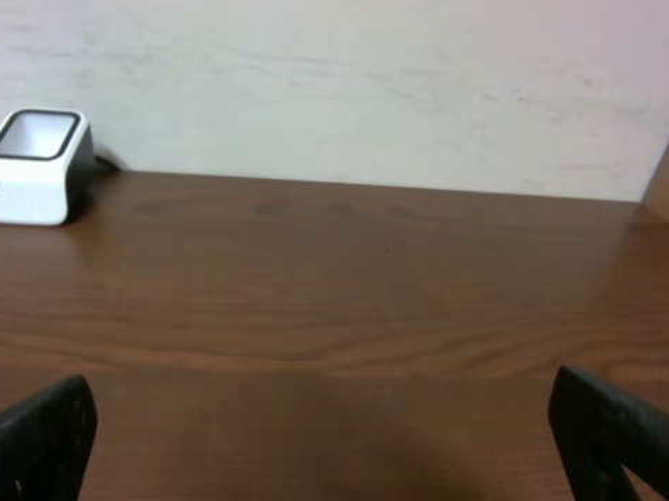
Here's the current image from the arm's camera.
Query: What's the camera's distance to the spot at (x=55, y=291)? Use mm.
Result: 364 mm.
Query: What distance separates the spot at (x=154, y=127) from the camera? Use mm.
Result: 564 mm.
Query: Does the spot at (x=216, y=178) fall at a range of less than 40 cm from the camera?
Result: No.
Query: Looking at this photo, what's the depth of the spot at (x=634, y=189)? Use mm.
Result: 693 mm.
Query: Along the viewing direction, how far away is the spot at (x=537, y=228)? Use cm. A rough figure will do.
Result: 58 cm.
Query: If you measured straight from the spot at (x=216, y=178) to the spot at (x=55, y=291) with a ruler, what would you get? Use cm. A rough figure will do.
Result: 28 cm.
